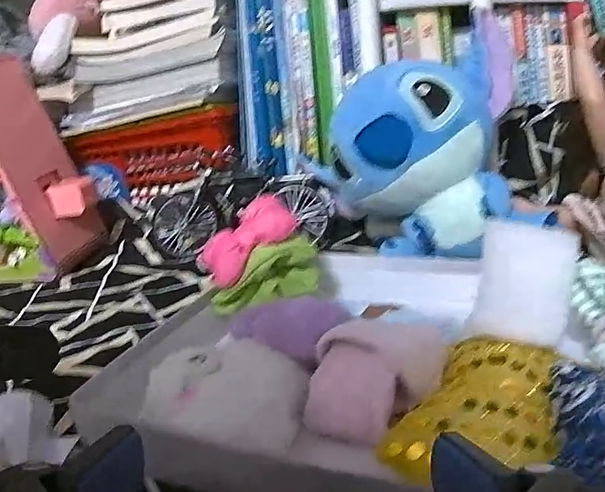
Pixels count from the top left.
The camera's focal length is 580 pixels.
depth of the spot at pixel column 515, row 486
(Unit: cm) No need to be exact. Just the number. 10
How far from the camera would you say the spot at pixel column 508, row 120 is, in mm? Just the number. 525
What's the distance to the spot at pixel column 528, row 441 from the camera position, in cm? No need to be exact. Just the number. 21
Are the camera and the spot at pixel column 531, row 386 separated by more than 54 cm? Nope
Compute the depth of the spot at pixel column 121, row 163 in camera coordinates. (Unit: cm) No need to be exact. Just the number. 65
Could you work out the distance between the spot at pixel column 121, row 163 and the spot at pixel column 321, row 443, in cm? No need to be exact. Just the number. 49
